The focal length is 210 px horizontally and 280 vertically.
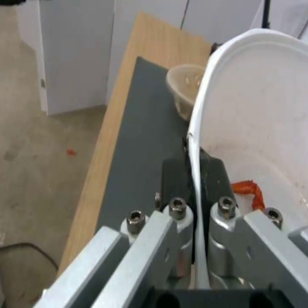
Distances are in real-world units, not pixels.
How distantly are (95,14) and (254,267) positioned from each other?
54.81 inches

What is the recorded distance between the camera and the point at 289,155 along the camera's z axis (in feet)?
0.675

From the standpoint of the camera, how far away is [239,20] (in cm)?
117.3

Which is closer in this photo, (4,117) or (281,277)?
(281,277)

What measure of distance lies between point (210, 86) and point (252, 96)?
74 millimetres

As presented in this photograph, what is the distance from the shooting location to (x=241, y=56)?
170 millimetres

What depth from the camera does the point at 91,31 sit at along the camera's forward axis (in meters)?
1.291

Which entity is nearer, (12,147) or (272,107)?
(272,107)

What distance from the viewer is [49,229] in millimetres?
1066

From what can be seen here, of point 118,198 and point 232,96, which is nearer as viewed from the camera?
point 232,96

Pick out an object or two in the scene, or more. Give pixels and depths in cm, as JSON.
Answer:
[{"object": "red scrap", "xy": [248, 190], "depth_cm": 19.7}]

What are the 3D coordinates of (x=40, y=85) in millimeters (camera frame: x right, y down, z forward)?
(-714, -325, 1366)

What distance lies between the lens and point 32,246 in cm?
101.1

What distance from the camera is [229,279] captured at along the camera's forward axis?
0.295ft

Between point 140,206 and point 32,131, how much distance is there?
3.986ft

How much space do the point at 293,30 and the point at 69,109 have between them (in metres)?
1.378

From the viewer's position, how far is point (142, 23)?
77.1 centimetres

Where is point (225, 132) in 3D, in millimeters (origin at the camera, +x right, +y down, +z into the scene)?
(70, -16, 198)
